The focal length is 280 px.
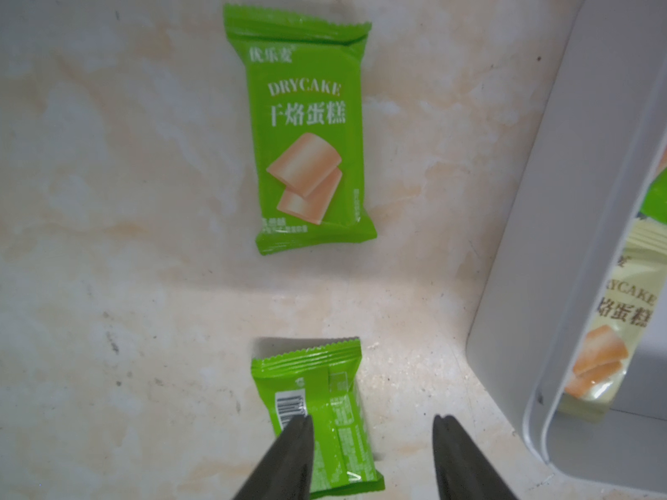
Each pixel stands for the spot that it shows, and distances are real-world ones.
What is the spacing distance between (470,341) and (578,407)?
0.051m

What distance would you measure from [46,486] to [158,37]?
0.221 meters

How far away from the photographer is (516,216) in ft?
0.394

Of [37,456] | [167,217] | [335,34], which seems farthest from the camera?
[37,456]

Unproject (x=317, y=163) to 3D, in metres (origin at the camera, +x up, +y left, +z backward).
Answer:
(0.033, 0.006, -0.117)

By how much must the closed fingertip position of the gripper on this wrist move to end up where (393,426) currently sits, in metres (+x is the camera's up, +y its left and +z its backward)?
(-0.039, -0.024, -0.058)

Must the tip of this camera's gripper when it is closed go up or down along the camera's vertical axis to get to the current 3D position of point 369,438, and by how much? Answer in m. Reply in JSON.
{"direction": "down", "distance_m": 0.046}

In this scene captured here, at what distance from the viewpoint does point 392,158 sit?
12.5cm

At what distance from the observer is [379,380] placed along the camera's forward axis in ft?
0.480

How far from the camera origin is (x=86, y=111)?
12.7 centimetres

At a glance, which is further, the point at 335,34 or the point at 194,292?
the point at 194,292

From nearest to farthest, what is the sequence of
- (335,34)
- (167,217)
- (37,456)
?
1. (335,34)
2. (167,217)
3. (37,456)

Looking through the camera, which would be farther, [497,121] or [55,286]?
[55,286]

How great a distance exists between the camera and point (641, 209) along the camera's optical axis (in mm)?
95

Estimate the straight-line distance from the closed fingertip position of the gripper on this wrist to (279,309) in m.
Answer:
0.065

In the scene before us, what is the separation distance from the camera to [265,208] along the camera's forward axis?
121 mm

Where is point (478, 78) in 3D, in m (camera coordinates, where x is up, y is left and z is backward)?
(0.069, -0.063, -0.117)

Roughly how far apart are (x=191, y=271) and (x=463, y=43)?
15.3 cm

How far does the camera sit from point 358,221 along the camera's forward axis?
122 mm

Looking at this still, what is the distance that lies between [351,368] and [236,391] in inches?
2.44

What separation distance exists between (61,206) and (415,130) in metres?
0.158

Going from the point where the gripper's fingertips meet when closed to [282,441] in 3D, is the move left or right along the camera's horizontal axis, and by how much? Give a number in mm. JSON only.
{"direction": "left", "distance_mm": 24}

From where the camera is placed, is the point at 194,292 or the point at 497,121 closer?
the point at 497,121

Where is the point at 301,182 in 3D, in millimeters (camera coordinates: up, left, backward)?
(26, 12, -119)

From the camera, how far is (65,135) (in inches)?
5.09

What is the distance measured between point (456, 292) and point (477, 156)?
61 millimetres

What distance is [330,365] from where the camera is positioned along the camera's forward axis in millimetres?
140
